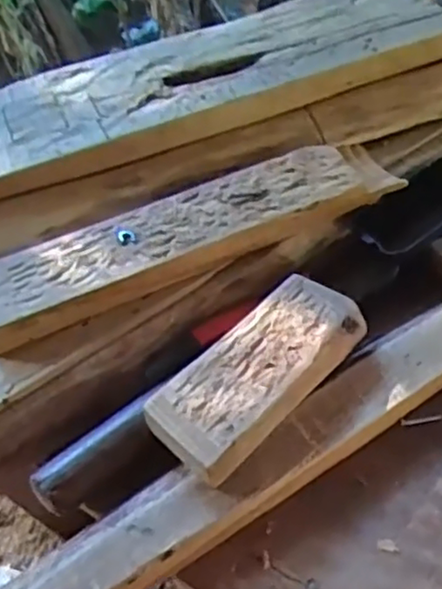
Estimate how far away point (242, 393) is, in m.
0.39
